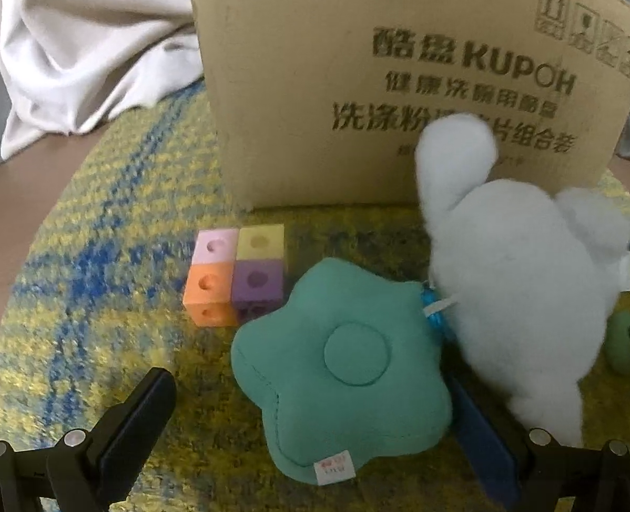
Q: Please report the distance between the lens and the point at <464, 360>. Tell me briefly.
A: From where the picture was taken, the point at <464, 360> is about 3.7 in away.
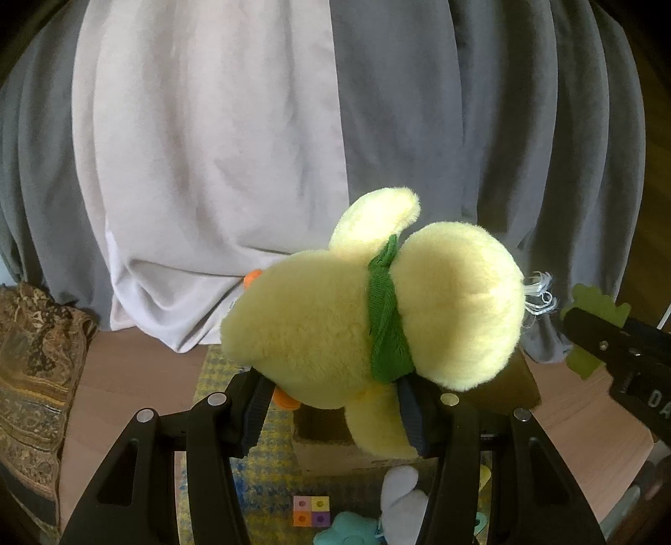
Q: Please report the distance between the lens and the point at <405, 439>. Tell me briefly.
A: From where the picture was taken, the point at <405, 439> is about 3.5 in away.
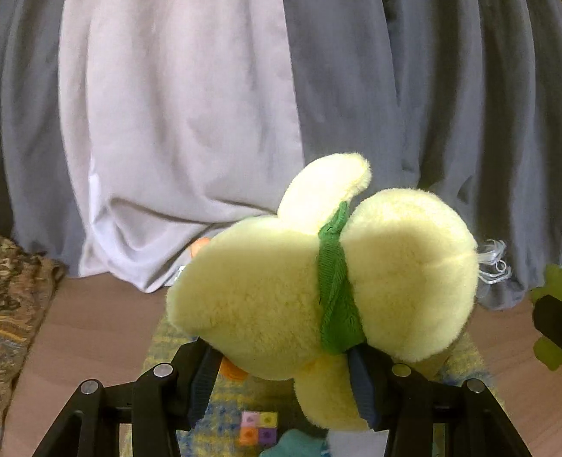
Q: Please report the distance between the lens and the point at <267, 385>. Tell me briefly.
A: From where the picture was taken, the point at <267, 385> is about 11.6 in away.
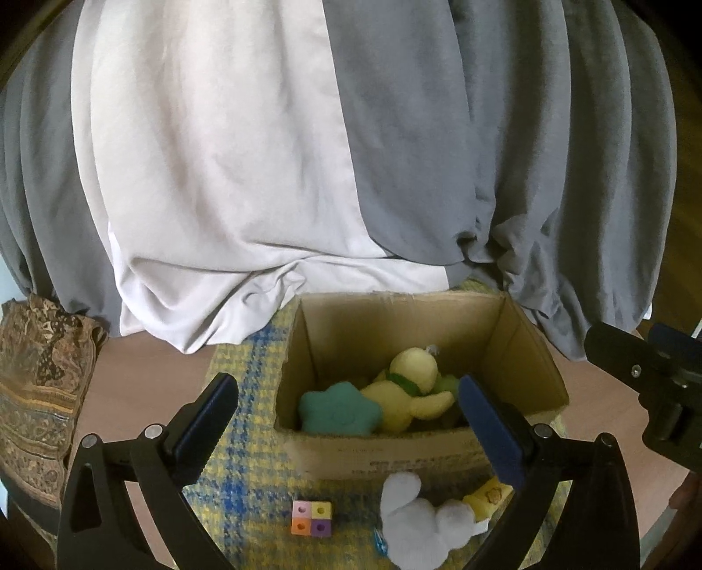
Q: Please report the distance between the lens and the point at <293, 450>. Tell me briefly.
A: From where the picture was taken, the point at <293, 450> is about 6.9 in away.
